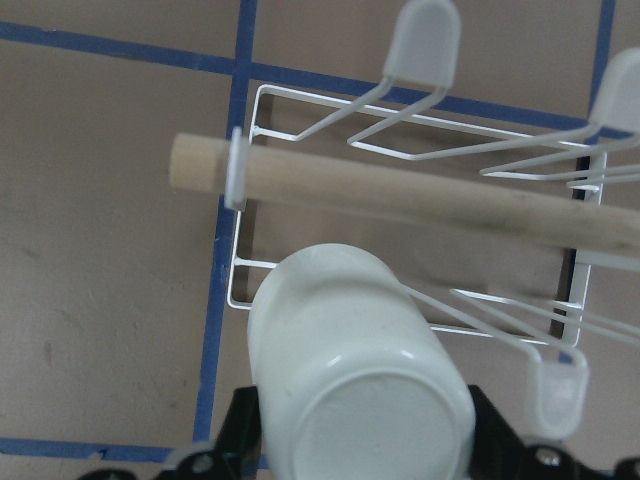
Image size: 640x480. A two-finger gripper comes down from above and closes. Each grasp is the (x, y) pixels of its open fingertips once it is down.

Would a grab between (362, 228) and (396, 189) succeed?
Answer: No

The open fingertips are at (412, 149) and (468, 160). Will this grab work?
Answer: Yes

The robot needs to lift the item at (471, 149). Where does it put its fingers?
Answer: [[439, 179], [441, 131]]

